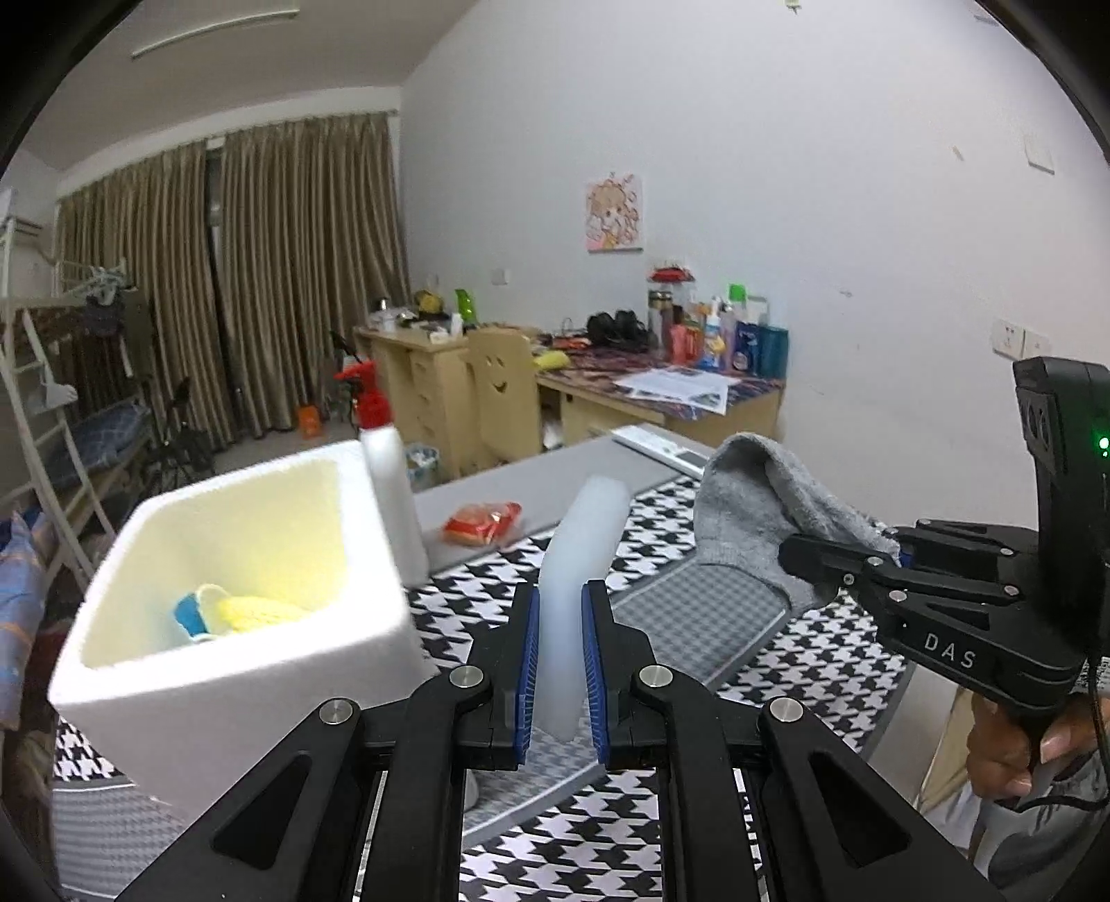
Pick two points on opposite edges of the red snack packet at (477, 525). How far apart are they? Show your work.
Physical span ≈ 7.8 cm
Edges: (443, 528), (517, 522)
Apparent span = √((517 − 443)² + (528 − 522)²) = 74 px
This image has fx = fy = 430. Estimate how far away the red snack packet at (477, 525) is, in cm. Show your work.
Distance from the camera = focal length × physical span ÷ apparent span = 430 × 7.8 ÷ 74 = 45.3 cm
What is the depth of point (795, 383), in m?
1.088
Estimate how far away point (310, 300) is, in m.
2.909
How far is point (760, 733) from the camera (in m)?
0.060
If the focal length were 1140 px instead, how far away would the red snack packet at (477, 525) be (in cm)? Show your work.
Distance from the camera = focal length × physical span ÷ apparent span = 1140 × 7.8 ÷ 74 = 120.2 cm
